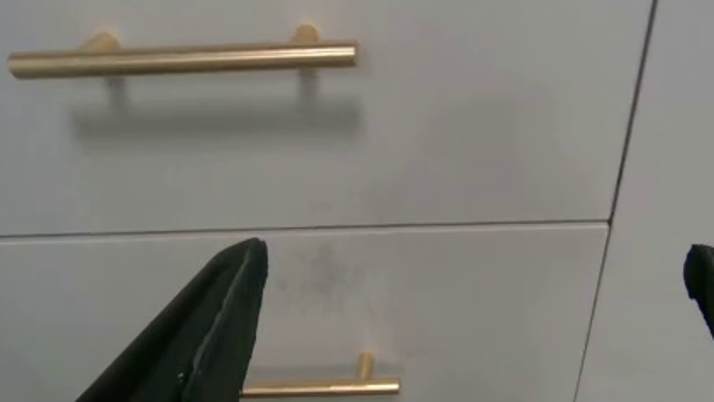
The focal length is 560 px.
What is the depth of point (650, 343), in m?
0.444
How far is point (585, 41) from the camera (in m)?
0.280
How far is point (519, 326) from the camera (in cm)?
42.5
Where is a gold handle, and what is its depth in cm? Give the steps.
Location: (97, 60)
Opposite edges: (8, 58), (356, 45)
Apparent span = √((356 - 8)² + (58 - 45)²) = 348 px
Actual span ≈ 15.0 cm
Depth = focal length · actual span / apparent span = 560 · 15.0 / 348 = 24.1 cm
